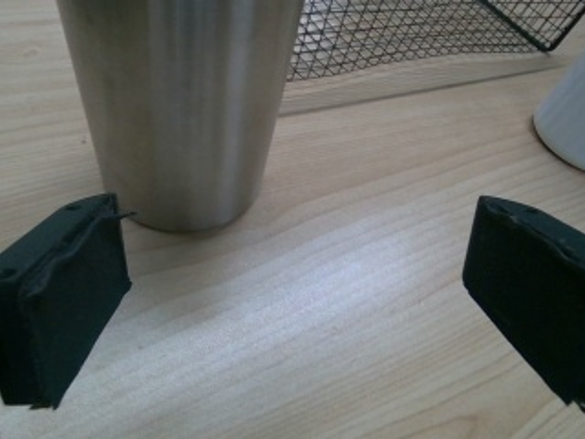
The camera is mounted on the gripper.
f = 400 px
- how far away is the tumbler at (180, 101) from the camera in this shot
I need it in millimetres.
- It's about 137 mm away.
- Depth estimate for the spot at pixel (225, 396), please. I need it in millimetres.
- The camera is 161 mm from the spot at pixel (225, 396).
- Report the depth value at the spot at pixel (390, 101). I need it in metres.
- About 0.30 m from the camera.
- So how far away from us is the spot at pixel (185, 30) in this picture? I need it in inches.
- I'd estimate 5 in.
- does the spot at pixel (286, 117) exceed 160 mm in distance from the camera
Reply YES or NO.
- YES.
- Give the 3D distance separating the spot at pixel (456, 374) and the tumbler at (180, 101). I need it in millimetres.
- 170 mm
